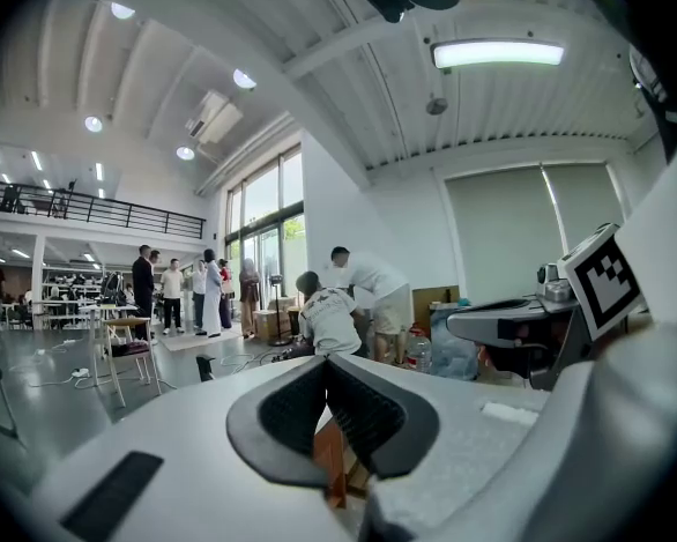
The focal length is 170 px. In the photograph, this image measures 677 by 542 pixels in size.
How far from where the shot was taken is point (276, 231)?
3.808 m

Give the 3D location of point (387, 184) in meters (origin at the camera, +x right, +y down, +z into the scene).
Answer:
(0.752, -1.303, 2.433)

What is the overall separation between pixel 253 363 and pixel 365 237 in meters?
2.282

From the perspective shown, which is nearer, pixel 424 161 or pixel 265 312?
pixel 424 161

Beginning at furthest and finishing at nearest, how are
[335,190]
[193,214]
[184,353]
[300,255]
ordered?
[193,214]
[300,255]
[335,190]
[184,353]

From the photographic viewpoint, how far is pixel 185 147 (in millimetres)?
3065

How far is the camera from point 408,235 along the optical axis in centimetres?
232.9

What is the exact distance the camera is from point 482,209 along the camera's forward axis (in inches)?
75.97

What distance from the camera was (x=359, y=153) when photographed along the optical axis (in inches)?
82.84

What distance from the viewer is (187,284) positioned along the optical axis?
15.388ft

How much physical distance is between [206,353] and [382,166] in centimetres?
382.6

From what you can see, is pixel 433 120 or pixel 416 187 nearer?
pixel 433 120

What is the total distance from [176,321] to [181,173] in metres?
4.755

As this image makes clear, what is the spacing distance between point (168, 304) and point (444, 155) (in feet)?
18.866

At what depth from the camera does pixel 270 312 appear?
9.342ft

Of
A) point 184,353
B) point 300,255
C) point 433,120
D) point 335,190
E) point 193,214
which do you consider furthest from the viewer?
point 193,214

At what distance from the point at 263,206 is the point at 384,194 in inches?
121.26

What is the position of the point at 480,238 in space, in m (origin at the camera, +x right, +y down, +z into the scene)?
(1.872, -0.413, 1.955)

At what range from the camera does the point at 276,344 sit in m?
2.463

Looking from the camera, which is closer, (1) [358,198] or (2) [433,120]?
(2) [433,120]

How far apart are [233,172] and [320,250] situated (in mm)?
3945

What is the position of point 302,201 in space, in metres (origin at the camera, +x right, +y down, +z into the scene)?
(-0.736, -1.423, 3.371)

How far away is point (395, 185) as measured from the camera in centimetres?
238.1
